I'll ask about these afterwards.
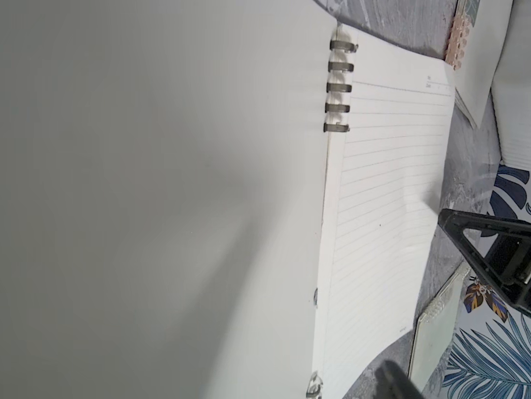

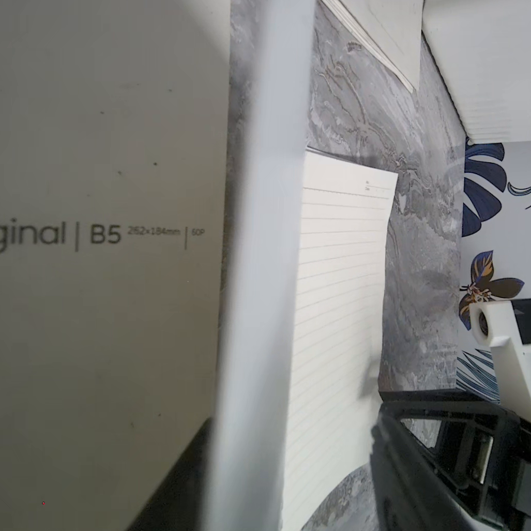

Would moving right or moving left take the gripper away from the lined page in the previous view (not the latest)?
left

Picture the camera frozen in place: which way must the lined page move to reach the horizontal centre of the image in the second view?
left

